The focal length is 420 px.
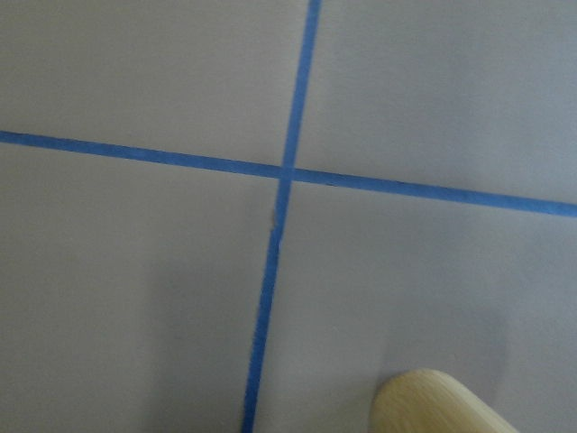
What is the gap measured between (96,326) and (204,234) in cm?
11.1

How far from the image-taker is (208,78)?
0.337 meters

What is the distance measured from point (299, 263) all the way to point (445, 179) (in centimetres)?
12.9

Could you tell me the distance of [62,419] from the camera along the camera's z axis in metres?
0.323

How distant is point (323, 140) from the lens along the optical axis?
32.7 centimetres

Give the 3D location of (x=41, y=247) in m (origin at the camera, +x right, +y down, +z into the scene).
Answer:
(-0.200, 0.026, 0.334)

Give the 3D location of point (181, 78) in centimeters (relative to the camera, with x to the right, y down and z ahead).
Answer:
(-8.8, -11.0, 33.8)

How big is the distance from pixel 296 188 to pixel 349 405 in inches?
6.63

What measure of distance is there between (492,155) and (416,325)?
14.1 centimetres

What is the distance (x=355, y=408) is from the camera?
1.018ft

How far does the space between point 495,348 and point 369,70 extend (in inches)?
9.11

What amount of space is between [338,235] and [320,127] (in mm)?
86

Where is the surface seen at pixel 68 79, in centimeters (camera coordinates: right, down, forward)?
(-18.2, -11.2, 34.4)

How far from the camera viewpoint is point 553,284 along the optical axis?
1.011ft

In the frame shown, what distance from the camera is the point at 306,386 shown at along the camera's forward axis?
314 mm

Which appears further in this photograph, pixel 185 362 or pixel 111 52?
pixel 111 52

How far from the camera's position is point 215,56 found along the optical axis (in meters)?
0.338

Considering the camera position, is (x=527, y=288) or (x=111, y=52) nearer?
(x=527, y=288)

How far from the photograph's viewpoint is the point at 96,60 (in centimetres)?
34.4

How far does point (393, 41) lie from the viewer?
1.080 ft

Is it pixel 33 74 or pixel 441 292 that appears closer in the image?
pixel 441 292
